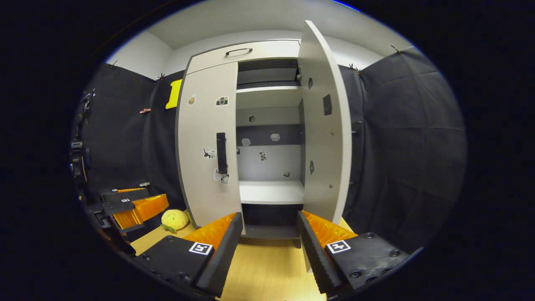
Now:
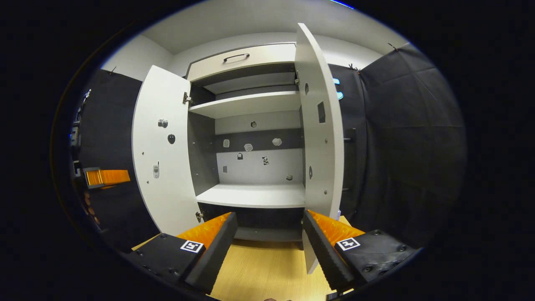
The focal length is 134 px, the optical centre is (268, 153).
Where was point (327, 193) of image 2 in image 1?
[332, 187]
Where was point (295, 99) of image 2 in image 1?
[296, 94]
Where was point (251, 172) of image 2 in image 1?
[248, 167]
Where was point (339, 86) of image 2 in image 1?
hidden
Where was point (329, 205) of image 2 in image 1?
[334, 199]
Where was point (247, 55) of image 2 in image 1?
[250, 49]
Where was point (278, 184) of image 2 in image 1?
[276, 180]
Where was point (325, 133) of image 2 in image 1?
[332, 126]
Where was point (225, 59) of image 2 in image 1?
[227, 53]
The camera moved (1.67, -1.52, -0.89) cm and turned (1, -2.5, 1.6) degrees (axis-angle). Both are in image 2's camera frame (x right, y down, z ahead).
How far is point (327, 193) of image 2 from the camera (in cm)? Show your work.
Same point in image 1: (332, 187)
Lens distortion: too large to triangulate
Depth by eye ≈ 19.5 cm
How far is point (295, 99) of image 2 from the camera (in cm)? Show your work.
Same point in image 1: (296, 94)
Lens distortion: too large to triangulate
Depth by eye ≈ 48.9 cm
